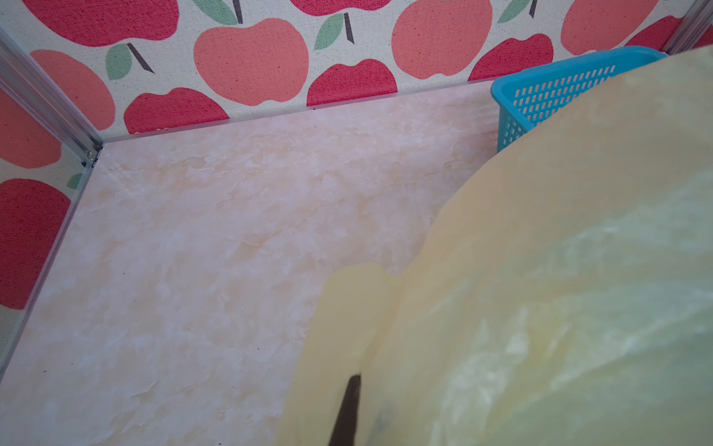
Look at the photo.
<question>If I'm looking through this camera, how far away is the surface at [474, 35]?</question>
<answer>52.9 centimeters</answer>
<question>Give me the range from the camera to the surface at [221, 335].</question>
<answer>32.5 centimeters</answer>
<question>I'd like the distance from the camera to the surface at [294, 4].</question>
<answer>44.8 centimeters</answer>
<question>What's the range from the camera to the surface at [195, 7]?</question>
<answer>43.1 centimeters</answer>
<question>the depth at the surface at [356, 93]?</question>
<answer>57.4 centimeters</answer>
